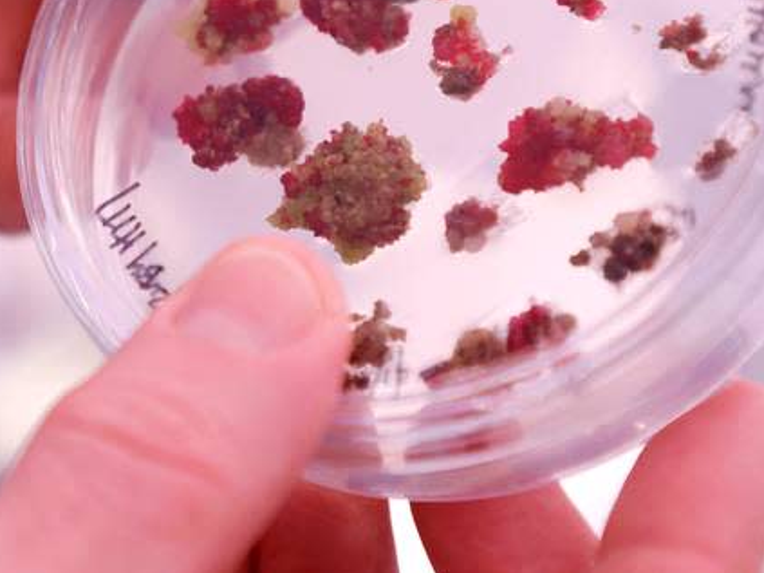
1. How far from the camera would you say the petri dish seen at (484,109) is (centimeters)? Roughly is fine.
29
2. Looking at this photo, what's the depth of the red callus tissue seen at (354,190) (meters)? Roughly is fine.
0.29
